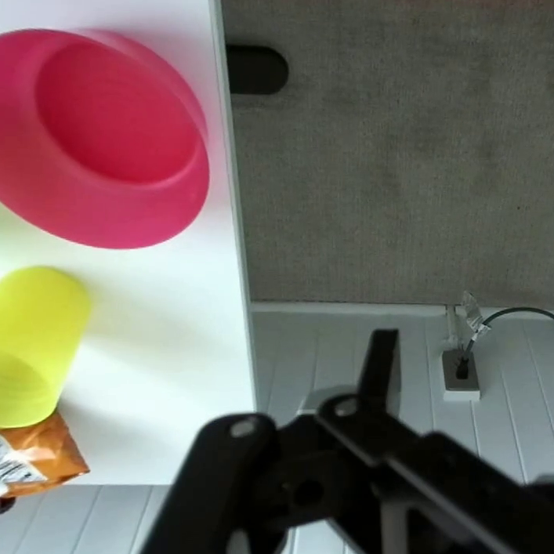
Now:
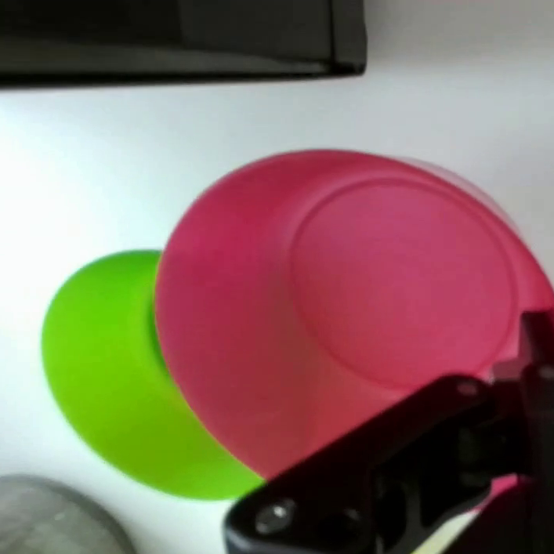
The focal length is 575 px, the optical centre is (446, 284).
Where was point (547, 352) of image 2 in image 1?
on the gripper
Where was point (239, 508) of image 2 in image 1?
on the gripper
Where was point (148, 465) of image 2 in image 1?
out of view
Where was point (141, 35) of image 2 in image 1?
out of view
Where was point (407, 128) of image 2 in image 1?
out of view
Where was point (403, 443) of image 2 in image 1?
on the gripper
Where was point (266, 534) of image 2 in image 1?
on the gripper
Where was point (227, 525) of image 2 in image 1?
on the gripper
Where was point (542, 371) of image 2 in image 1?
on the gripper
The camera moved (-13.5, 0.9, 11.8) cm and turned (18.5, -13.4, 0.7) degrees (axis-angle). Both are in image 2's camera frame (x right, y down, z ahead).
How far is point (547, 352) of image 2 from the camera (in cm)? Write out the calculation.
Match in image 1: it moves with the camera, so can't triangulate
Estimated depth ≈ 14.1 cm
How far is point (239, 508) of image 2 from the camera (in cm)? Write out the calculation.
Match in image 1: it moves with the camera, so can't triangulate
Estimated depth ≈ 8.8 cm
